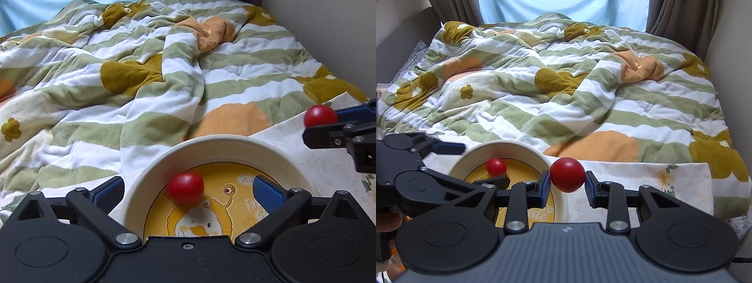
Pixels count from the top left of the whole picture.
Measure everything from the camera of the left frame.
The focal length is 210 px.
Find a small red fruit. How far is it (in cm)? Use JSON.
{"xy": [186, 187], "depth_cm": 18.6}
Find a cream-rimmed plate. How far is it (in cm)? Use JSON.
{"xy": [217, 152], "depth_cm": 21.6}
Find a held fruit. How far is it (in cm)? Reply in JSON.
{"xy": [320, 115], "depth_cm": 14.8}
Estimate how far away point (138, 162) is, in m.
0.377
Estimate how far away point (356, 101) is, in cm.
29.3
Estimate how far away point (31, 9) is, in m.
0.820
